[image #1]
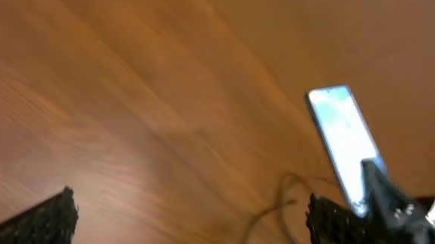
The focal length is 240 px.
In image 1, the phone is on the right.
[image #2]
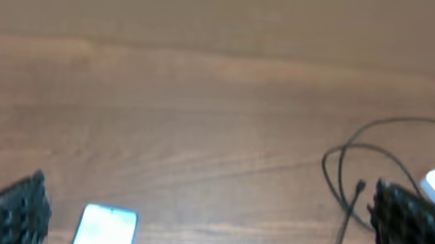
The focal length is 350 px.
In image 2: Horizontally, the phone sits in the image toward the left.
